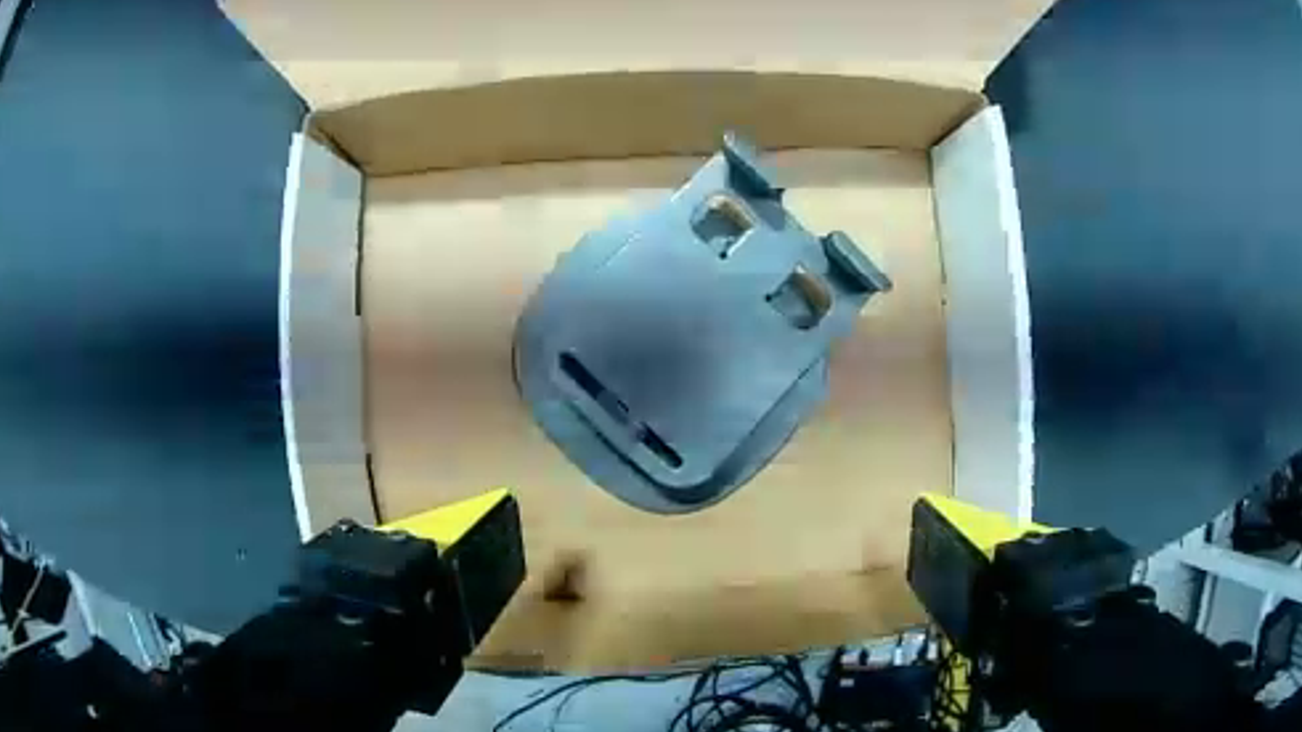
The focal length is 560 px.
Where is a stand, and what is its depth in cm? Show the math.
Position in the image: (674, 356)
Endpoints: (568, 456), (801, 223)
Size in the image = sqrt((801 - 568)**2 + (456 - 223)**2) = 330 px
Physical size ~ 8.5 cm
Distance from the camera = focal length * physical size / size in the image = 560 * 8.5 / 330 = 14.4 cm
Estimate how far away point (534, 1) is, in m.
0.117
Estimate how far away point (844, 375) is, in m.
0.164
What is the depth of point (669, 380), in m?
0.135
